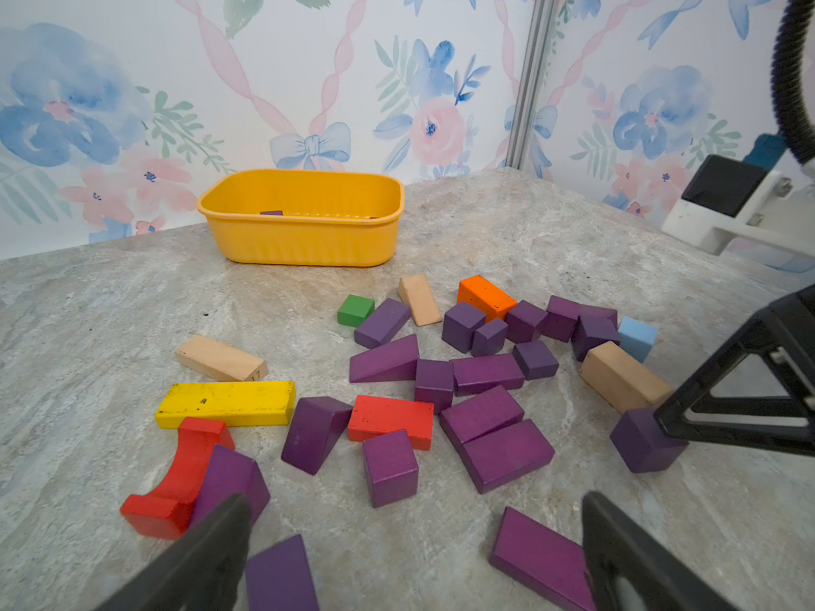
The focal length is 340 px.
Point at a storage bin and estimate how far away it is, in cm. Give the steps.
Location: (337, 221)
Edges: (204, 214), (398, 220)
Apparent span = sqrt((398 - 204)^2 + (220 - 214)^2) = 194 px
True span: about 21.2 cm
Distance from the camera = focal length * true span / apparent span = 340 * 21.2 / 194 = 37.2 cm
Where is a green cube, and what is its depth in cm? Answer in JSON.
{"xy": [358, 306], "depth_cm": 34.6}
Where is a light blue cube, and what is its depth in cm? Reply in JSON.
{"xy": [636, 334], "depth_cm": 31.6}
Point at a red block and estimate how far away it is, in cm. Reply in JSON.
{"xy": [157, 512], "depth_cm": 18.1}
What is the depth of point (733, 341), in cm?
18.4
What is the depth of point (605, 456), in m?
0.252
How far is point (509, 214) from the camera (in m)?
0.593
